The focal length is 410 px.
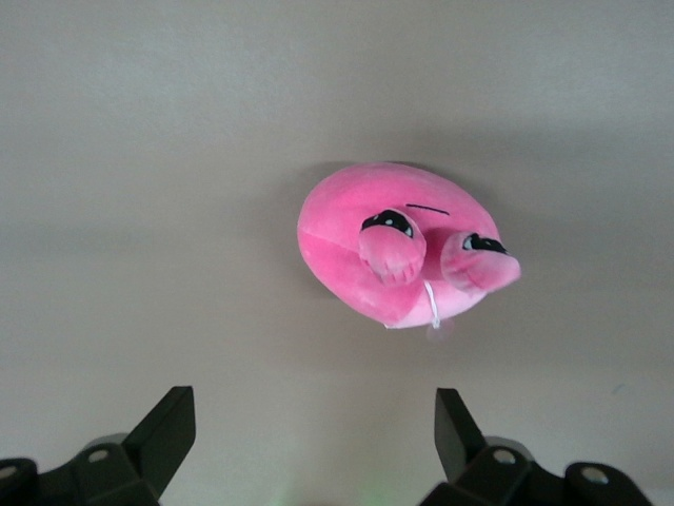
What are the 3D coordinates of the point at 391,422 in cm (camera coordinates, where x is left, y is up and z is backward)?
(-6.8, -22.0, -54.3)

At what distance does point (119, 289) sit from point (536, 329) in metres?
0.498

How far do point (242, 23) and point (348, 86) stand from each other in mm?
112

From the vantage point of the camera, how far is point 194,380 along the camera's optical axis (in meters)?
0.518

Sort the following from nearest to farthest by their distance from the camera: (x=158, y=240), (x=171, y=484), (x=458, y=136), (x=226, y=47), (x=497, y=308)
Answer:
1. (x=226, y=47)
2. (x=458, y=136)
3. (x=158, y=240)
4. (x=497, y=308)
5. (x=171, y=484)

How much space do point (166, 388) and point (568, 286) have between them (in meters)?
0.510

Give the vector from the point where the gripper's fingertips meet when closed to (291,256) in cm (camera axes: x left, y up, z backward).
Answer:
(4.5, 6.3, -29.4)

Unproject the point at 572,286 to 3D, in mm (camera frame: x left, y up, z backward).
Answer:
(-271, -33, -473)

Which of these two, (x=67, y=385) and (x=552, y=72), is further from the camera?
(x=67, y=385)

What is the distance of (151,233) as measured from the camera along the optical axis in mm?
448

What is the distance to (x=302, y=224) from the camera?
36.1cm

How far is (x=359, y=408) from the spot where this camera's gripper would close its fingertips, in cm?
39.6

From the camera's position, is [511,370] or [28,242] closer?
[28,242]

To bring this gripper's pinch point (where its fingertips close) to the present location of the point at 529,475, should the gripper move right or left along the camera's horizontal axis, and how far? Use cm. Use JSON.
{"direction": "right", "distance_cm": 5.6}

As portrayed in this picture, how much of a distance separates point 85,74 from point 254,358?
35.3 cm

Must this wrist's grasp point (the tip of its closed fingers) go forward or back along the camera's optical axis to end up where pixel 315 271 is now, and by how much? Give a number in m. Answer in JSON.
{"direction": "forward", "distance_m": 0.208}

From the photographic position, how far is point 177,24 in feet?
1.231

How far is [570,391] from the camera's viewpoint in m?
0.526

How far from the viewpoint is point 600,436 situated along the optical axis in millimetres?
552

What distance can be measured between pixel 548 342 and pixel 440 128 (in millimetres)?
295

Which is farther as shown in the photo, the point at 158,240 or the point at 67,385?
the point at 67,385

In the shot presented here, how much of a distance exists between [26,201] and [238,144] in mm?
241

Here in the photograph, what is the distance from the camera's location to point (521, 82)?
0.395 meters

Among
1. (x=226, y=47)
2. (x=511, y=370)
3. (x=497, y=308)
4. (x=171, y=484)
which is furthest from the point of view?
(x=171, y=484)

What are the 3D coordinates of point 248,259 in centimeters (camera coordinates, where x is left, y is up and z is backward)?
(10.4, -0.3, -45.9)

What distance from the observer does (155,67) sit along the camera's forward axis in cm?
38.8

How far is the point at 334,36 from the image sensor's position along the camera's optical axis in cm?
37.9
